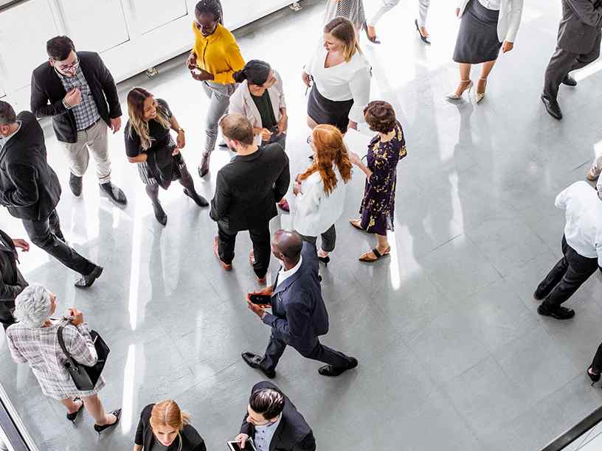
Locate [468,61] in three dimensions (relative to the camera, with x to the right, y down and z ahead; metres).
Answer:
(1.62, -1.59, 7.24)

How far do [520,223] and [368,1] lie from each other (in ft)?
11.5

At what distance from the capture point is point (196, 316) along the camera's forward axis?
244 inches

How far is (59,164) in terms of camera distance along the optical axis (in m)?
7.28

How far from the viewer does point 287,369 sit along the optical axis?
5.87 m

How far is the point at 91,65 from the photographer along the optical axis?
5.90 metres

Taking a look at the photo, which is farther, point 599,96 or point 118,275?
point 599,96

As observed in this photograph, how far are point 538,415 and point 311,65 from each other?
3.35m

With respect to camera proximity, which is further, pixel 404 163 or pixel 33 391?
pixel 404 163

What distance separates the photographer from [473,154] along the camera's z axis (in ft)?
23.6

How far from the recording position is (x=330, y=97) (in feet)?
20.6

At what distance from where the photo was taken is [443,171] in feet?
23.2

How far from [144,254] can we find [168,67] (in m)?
2.44

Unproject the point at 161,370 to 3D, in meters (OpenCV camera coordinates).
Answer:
(-1.10, 1.15, 5.90)

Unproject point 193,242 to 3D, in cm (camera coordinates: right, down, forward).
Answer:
(-95, 16, 665)

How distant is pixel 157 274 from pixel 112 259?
445 millimetres

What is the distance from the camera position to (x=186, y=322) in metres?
6.16

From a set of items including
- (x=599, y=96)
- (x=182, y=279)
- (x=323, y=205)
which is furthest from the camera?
(x=599, y=96)

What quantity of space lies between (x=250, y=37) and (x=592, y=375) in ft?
16.6

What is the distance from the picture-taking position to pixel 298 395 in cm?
573

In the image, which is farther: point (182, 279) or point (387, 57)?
point (387, 57)

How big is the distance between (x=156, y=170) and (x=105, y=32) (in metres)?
2.12

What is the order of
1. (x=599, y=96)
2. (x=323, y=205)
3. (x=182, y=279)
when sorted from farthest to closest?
(x=599, y=96)
(x=182, y=279)
(x=323, y=205)
